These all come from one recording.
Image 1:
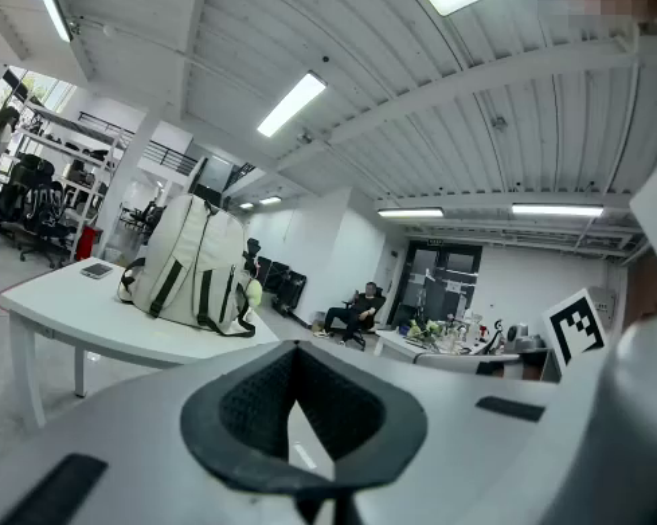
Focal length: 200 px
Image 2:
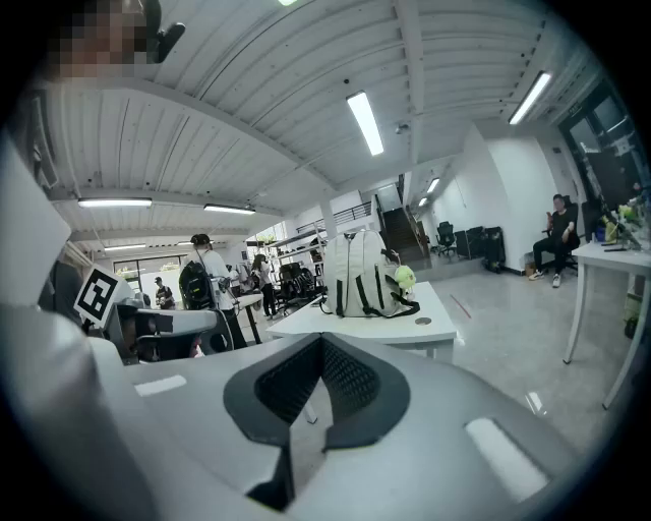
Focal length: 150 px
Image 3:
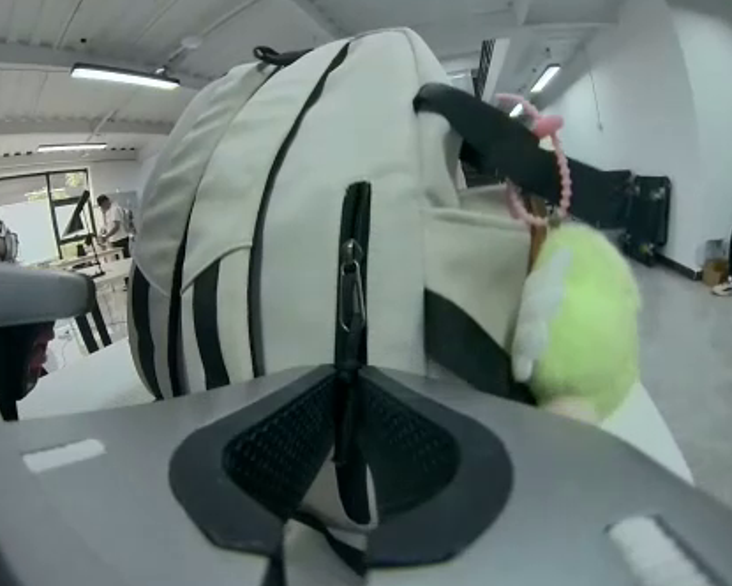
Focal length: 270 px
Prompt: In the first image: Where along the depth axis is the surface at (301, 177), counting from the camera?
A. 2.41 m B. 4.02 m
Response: B

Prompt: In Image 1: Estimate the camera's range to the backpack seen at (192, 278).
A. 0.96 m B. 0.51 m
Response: B

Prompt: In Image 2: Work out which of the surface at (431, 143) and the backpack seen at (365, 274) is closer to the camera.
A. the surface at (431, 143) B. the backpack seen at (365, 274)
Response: B

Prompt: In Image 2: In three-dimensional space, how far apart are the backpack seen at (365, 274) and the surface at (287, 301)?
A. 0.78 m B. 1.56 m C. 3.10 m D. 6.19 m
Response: C

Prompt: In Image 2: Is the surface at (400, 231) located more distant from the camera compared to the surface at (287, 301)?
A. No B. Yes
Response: B

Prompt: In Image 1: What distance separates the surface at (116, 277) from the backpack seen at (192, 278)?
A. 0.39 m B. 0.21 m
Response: A

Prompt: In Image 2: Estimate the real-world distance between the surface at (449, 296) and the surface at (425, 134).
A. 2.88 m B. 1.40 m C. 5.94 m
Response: A

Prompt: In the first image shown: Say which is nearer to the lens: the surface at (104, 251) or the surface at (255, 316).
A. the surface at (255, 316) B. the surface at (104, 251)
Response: A

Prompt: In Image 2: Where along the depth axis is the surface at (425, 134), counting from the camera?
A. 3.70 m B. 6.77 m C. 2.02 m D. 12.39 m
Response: C

